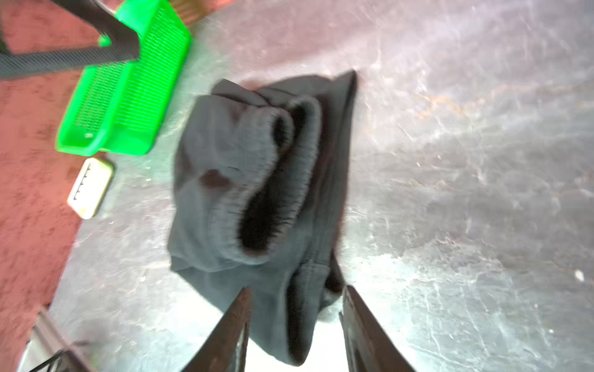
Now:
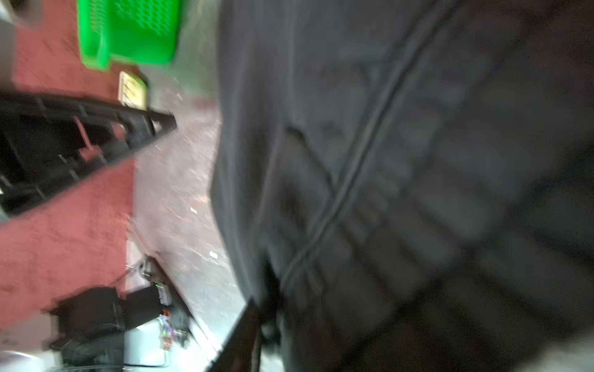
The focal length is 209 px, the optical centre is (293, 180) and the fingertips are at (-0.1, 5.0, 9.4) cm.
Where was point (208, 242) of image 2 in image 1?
[155, 307]
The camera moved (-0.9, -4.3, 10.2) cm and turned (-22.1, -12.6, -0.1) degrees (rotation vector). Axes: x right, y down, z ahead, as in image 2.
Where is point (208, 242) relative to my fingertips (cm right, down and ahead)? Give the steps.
In image 1: (155, 307)
Lens distortion: small, but non-square pixels can throw off triangulation
Estimated depth ≈ 30.9 cm
Right of the camera ≈ -12.6 cm
Down from the camera ≈ 8.5 cm
From the fingertips = (right, down, depth) − fingertips = (-12.6, 8.5, 30.9) − (-0.1, 5.0, 9.4) = (-12.5, 3.5, 21.5) cm
If I closed now, would that point be between the fingertips? no
